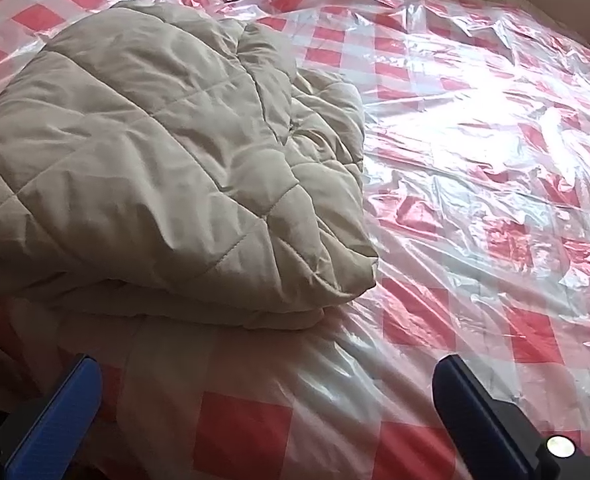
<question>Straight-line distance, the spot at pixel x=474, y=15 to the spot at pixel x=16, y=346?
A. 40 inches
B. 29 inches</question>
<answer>A. 40 inches</answer>
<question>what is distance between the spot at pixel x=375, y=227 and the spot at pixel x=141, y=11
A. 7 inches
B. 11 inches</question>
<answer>B. 11 inches</answer>
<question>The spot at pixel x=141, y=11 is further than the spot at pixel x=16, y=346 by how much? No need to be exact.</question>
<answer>2 inches</answer>
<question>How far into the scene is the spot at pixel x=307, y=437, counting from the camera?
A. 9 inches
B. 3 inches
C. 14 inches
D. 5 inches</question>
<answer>A. 9 inches</answer>
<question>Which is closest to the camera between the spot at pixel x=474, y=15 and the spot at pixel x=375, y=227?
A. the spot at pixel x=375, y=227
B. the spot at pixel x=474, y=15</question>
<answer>A. the spot at pixel x=375, y=227</answer>
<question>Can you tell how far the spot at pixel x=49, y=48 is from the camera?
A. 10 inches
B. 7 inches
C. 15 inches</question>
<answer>A. 10 inches</answer>
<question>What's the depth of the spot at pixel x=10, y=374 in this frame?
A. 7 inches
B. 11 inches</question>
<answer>B. 11 inches</answer>
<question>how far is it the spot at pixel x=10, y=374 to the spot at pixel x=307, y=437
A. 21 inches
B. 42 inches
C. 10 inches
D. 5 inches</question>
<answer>C. 10 inches</answer>
